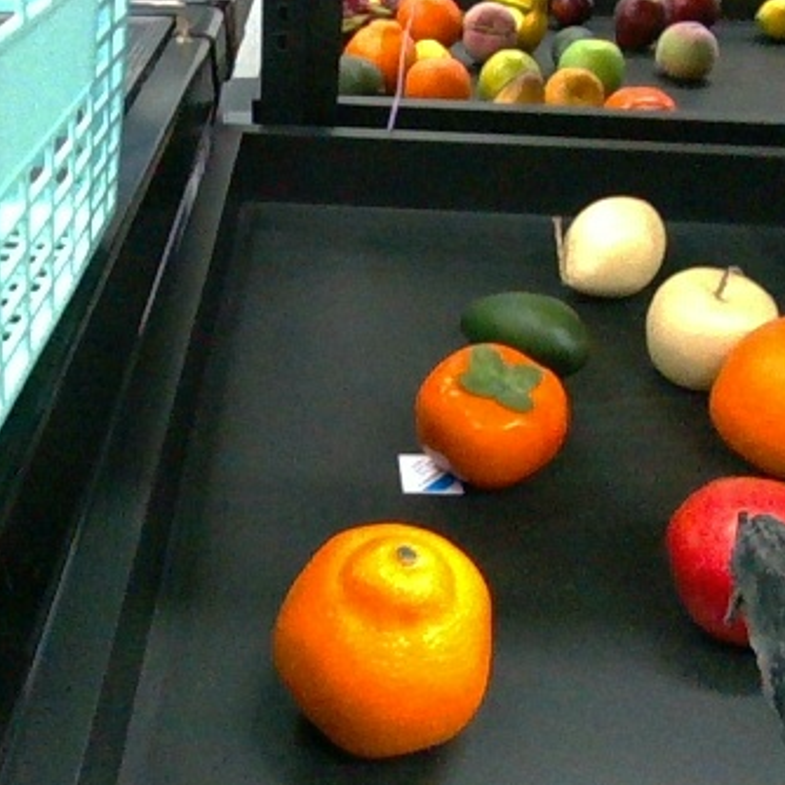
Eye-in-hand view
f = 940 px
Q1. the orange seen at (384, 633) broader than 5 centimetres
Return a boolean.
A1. True

